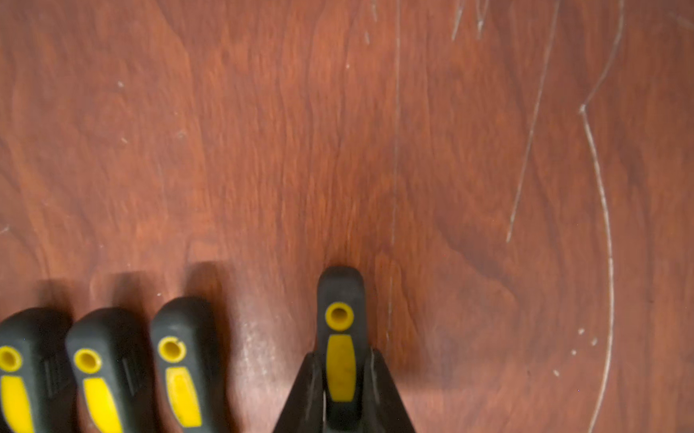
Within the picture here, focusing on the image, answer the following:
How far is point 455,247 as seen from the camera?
8.7 cm

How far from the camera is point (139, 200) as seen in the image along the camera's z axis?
87mm

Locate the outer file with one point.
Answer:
(340, 294)

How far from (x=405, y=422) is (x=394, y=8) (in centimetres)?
10.2

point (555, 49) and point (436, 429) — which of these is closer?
point (555, 49)

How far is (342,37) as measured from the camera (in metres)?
0.078

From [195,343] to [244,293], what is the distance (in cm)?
1.9

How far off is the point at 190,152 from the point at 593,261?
133 mm

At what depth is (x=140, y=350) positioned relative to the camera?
0.301 feet

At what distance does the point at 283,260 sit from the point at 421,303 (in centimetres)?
4.8

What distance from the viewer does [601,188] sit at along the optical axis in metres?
0.083

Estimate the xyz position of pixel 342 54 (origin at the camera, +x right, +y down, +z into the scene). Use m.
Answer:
(-0.001, -0.044, 0.079)

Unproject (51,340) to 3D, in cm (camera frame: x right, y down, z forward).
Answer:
(-9.9, 3.9, 8.9)

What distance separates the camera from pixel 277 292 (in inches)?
3.58

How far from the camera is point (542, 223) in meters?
0.085

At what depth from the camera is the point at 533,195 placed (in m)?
0.084
